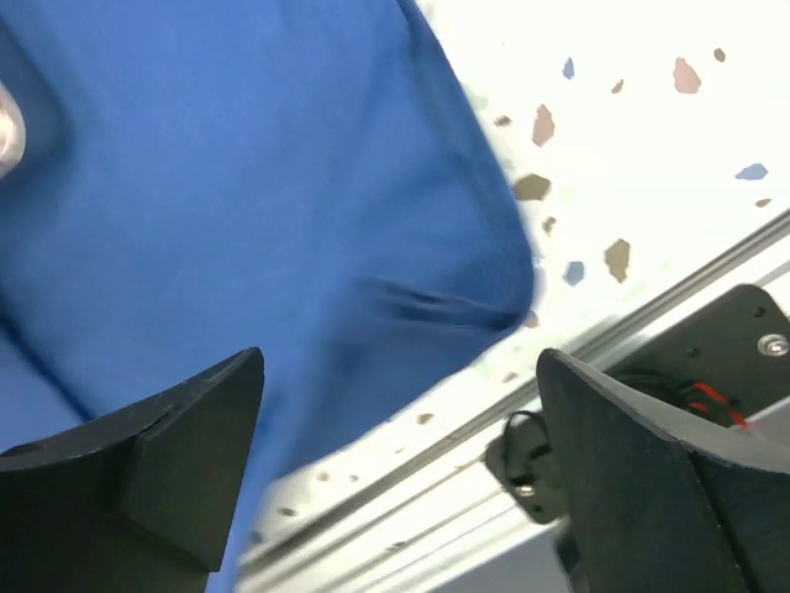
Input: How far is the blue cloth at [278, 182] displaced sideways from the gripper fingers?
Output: Close to 8.0 cm to the left.
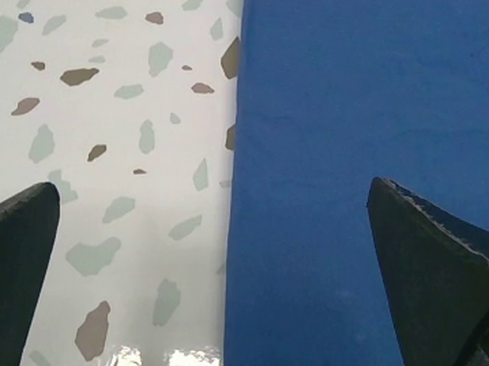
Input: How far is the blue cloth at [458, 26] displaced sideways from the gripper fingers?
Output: Close to 11.6 cm to the right.
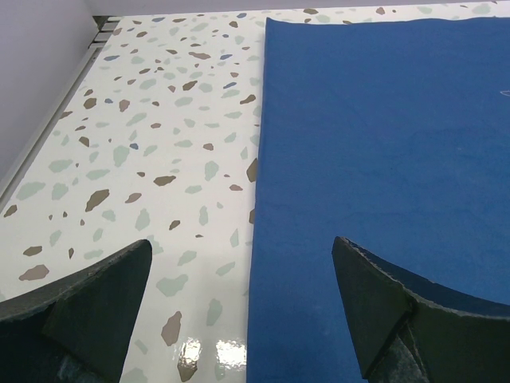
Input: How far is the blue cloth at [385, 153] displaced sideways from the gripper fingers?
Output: Close to 11.7 cm to the right.
